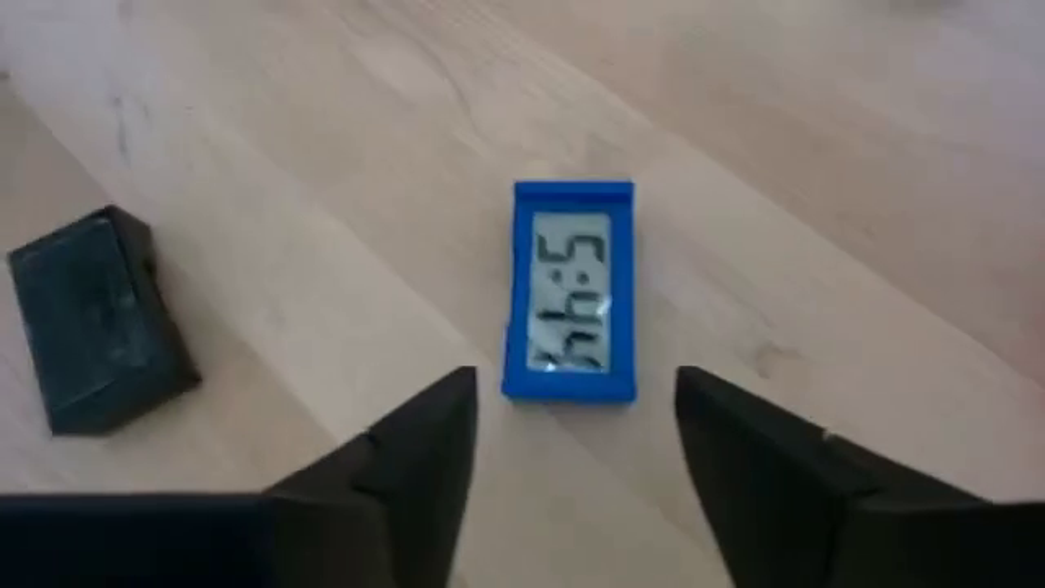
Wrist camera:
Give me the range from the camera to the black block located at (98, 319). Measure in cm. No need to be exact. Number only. 15
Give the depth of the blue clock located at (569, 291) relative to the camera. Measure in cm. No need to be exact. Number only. 14
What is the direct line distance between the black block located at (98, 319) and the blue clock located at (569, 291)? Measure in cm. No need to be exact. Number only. 13
